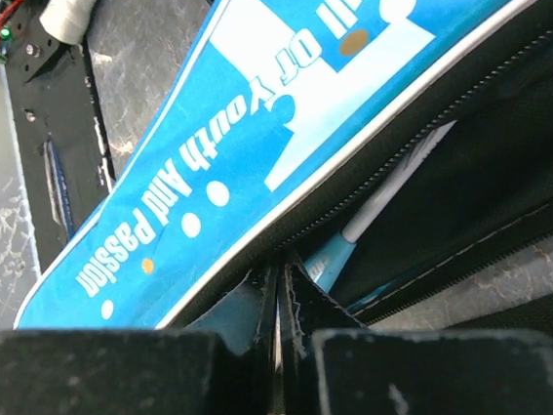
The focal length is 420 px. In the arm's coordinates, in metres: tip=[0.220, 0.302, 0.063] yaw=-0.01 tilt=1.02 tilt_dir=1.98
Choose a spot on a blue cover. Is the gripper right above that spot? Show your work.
Blue cover: pixel (320, 46)
Going straight down, the gripper lands at: (346, 242)
Gap right in the picture ≈ 0.011 m (measured parallel to the ground, though from here the point appears left of the landing spot)
Gap up in the picture ≈ 0.074 m
Picture right, in the arm's axes = (cos(yaw), sin(yaw)) = (cos(-0.01), sin(-0.01)) = (1.000, -0.010)
Picture up, in the arm's axes = (-sin(yaw), cos(yaw)) = (0.010, 1.000)
Move = gap right × picture right + gap up × picture up = 0.011 × (1.000, -0.010) + 0.074 × (0.010, 1.000) = (0.012, 0.074) m
New position = tip + move = (0.220, 0.302) + (0.012, 0.074) = (0.232, 0.376) m
Distance to move = √(0.012² + 0.074²) = 0.075 m
Lined up (within 0.02 m)? 0.075 ≥ 0.02, so no
